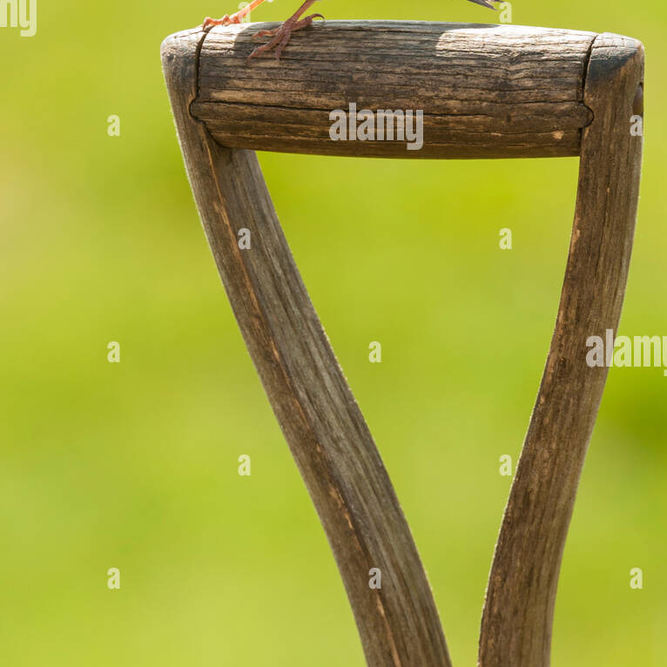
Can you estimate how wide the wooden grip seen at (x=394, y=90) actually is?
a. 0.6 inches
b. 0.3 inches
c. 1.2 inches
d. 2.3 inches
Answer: c
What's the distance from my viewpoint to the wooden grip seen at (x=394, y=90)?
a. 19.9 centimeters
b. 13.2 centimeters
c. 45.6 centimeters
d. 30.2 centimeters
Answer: c
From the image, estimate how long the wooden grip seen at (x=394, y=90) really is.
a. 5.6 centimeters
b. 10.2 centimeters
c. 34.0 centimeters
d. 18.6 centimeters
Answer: b
